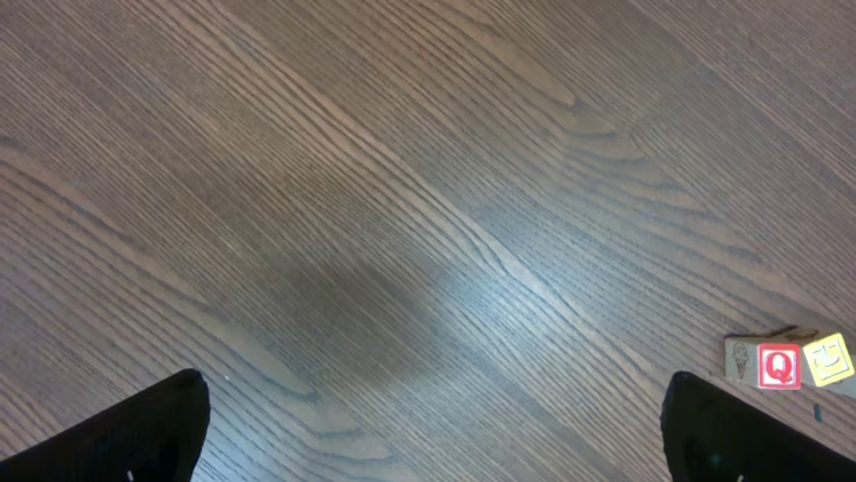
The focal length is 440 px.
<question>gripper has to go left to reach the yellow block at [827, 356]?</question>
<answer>no</answer>
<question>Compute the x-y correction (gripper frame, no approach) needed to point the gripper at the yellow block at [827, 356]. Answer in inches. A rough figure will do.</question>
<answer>Right 11 in and down 5 in.</answer>
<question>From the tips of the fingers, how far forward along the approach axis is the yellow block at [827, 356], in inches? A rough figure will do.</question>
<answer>6 in.</answer>
